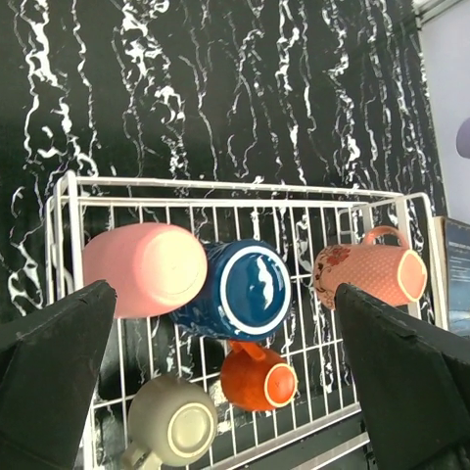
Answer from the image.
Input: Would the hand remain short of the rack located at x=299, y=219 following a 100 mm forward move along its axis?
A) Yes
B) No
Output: A
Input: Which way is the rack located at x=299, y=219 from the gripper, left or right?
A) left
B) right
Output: B
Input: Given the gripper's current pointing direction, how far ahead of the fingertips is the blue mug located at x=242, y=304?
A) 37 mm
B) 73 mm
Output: B
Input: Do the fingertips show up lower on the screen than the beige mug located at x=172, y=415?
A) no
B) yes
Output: A
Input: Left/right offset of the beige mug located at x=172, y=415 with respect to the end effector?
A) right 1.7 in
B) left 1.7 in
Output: B
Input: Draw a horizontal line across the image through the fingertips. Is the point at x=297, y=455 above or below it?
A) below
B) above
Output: A
